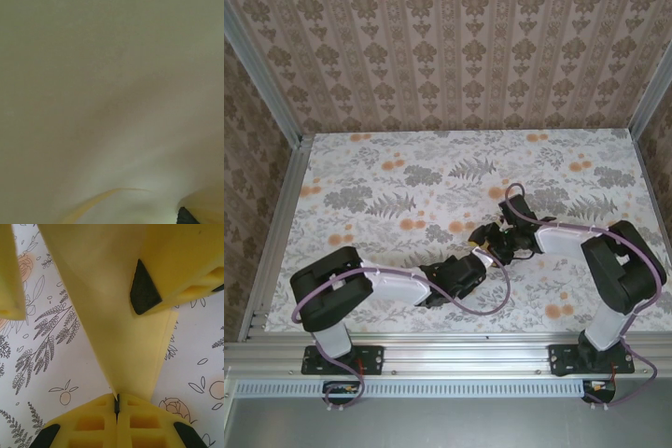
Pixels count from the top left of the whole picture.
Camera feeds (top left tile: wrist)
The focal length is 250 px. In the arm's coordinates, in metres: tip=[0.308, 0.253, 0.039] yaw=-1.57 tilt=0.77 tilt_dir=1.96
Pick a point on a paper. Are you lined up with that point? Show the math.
Paper: at (111, 101)
Going straight down, the gripper lands at: (147, 177)
Error right in the picture ≈ -0.021 m
Error up in the picture ≈ 0.032 m
Picture right, in the arm's axes = (cos(yaw), sin(yaw)) = (cos(-1.57), sin(-1.57)) = (0.001, -1.000)
Picture up, in the arm's axes = (-sin(yaw), cos(yaw)) = (1.000, 0.001)
Move = error right · picture right + error up · picture up = -0.021 · (0.001, -1.000) + 0.032 · (1.000, 0.001) = (0.032, 0.021) m
Goal = tip + move = (0.308, 0.253) + (0.032, 0.021) = (0.340, 0.274) m
Distance to move = √(0.032² + 0.021²) = 0.038 m
Lined up (within 0.02 m)? 0.038 ≥ 0.02, so no
